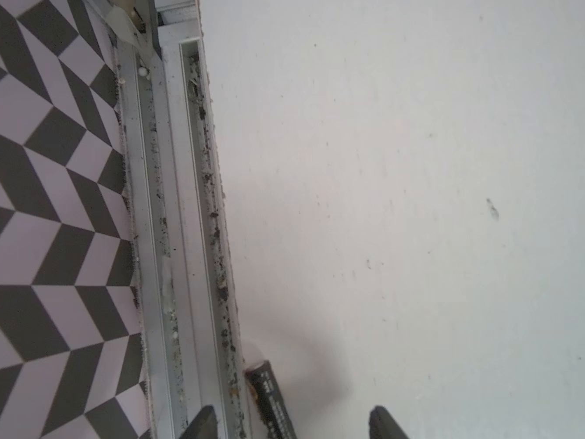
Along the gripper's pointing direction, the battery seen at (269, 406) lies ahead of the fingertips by 1.1 cm.
